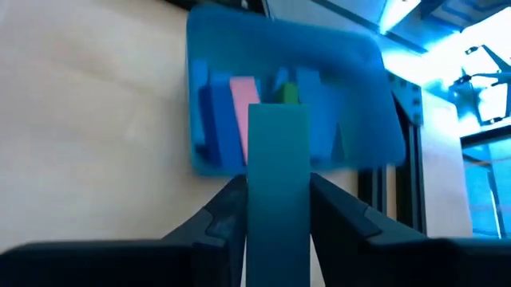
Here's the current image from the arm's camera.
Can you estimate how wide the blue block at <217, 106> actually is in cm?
2.6 cm
